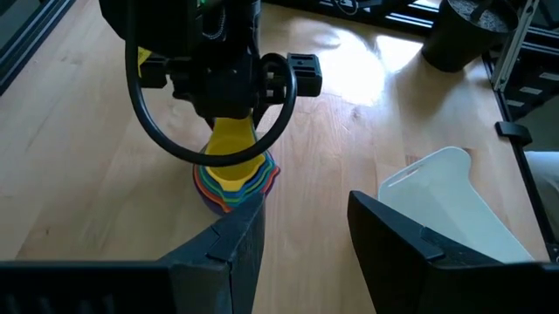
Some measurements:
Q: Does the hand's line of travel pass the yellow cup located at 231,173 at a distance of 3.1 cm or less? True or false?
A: False
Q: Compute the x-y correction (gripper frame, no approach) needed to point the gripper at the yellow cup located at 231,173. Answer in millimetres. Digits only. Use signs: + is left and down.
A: 59, 48
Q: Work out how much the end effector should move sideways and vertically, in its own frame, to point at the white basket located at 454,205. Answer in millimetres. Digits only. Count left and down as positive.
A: -206, 119
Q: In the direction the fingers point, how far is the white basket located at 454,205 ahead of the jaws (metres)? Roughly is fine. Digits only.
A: 0.22
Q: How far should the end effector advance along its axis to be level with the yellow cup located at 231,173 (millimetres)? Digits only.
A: 150
